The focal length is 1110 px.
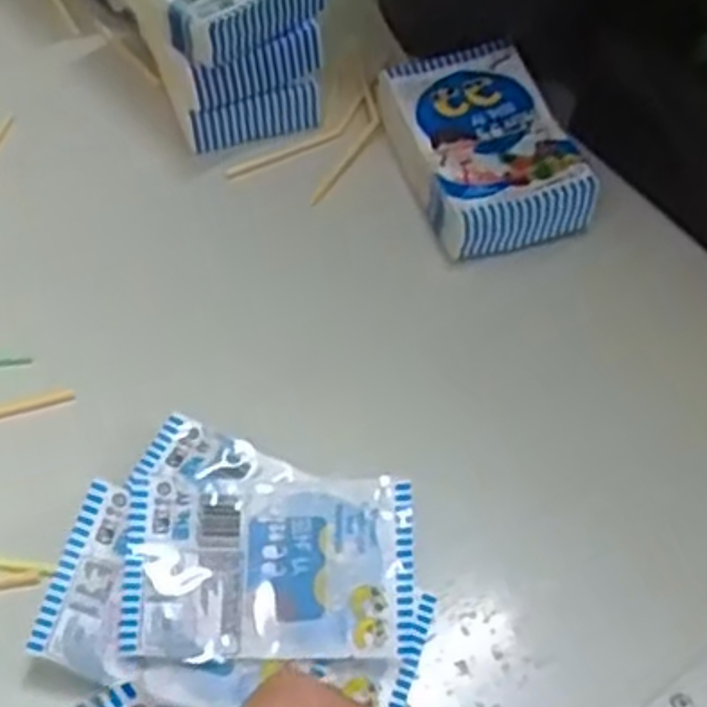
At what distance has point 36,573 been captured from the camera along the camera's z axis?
414 mm

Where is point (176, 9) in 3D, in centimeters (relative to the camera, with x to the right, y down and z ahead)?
(-8.0, -15.5, 50.7)

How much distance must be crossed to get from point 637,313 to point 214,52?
228 mm

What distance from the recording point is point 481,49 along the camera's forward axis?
56.0 centimetres

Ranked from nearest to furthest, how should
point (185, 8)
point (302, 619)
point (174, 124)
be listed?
point (302, 619)
point (185, 8)
point (174, 124)

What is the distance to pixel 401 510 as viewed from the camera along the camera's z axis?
40.7 centimetres

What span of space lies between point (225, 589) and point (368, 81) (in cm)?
29.7

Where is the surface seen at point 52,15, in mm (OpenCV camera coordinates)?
(-163, -183, 602)

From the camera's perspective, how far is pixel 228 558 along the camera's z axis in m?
0.40

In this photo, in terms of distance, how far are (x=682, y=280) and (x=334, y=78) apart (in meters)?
0.21

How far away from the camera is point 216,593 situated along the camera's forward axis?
39.5 cm

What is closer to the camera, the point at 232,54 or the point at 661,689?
the point at 661,689

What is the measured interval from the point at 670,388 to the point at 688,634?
0.13 m

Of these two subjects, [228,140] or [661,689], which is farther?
[228,140]

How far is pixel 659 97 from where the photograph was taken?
1.690ft

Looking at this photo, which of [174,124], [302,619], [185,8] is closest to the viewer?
[302,619]

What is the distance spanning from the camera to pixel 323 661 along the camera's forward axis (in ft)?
1.26

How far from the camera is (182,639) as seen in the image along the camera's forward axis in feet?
1.26

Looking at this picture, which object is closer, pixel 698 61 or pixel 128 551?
pixel 128 551

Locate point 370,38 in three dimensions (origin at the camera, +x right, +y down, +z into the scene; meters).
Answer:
(0.009, -0.168, 0.604)

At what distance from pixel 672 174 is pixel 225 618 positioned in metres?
0.29

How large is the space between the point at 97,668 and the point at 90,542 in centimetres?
4.5

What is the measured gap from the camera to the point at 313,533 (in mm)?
404
